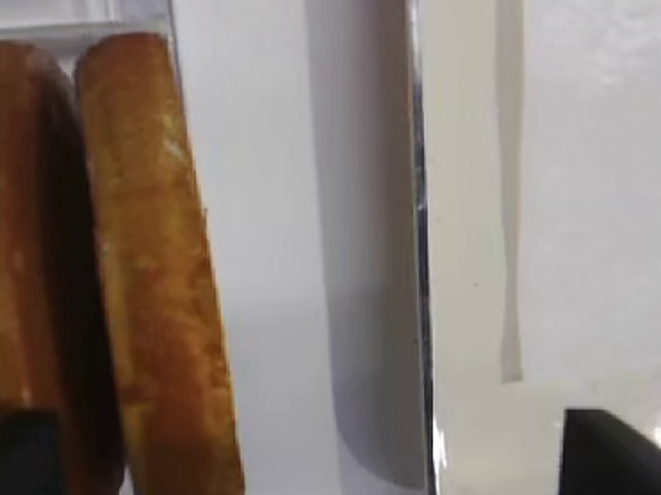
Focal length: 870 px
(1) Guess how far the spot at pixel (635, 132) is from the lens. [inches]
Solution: About 9.6 in.
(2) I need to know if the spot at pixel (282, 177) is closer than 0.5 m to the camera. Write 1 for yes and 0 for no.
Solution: 1
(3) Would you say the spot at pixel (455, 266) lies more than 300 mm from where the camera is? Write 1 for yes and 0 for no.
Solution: 0
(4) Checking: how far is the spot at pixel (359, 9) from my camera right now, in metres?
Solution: About 0.225 m.
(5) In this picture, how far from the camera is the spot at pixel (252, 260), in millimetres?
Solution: About 236 mm.
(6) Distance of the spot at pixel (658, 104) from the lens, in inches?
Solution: About 9.6 in.
